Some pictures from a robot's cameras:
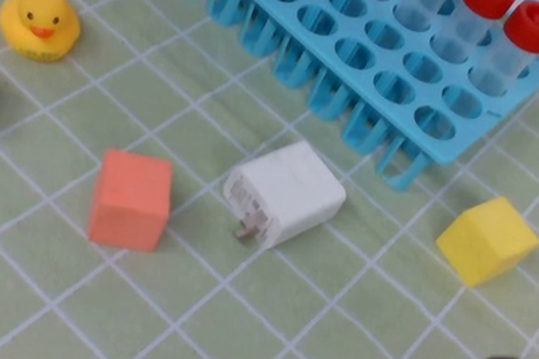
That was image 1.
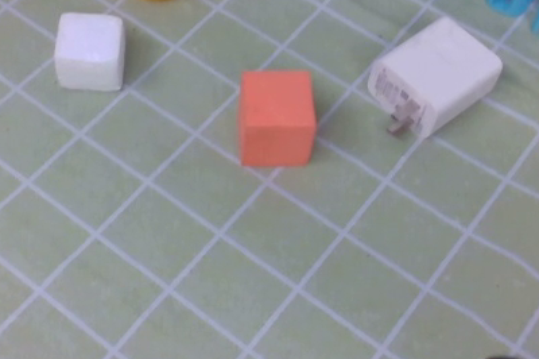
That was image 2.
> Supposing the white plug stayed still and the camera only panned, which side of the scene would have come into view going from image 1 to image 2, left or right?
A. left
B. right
A. left
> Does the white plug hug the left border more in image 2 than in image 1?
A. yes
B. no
B. no
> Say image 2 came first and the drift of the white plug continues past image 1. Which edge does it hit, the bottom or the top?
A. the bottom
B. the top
A. the bottom
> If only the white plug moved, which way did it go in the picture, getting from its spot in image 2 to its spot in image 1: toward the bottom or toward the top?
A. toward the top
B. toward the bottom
B. toward the bottom
